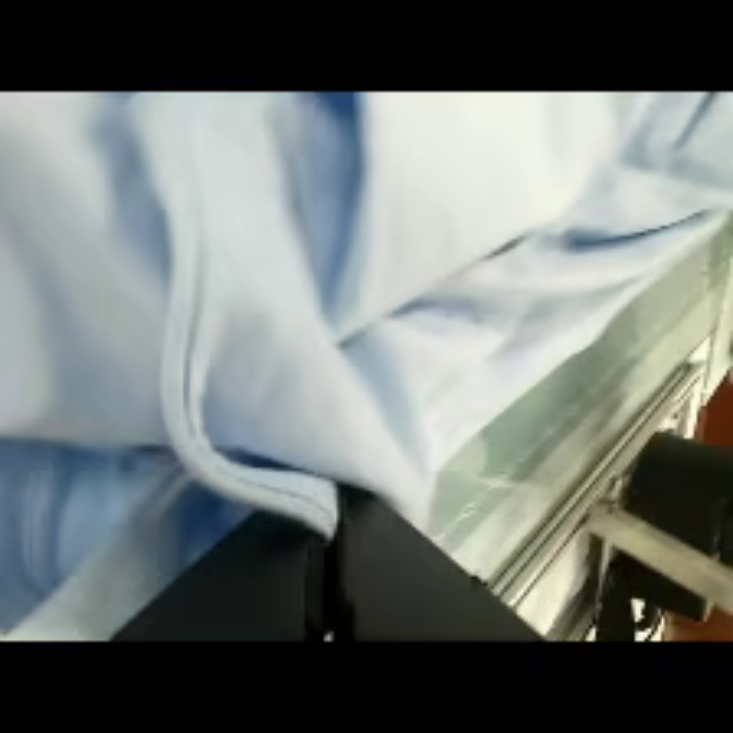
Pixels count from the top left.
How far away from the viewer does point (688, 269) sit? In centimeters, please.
72.2 centimeters

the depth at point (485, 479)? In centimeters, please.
44.8 centimeters

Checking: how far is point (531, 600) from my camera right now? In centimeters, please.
54.3 centimeters

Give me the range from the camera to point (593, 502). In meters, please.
0.607 meters

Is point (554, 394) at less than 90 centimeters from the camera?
yes

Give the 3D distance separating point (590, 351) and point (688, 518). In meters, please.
0.168 meters

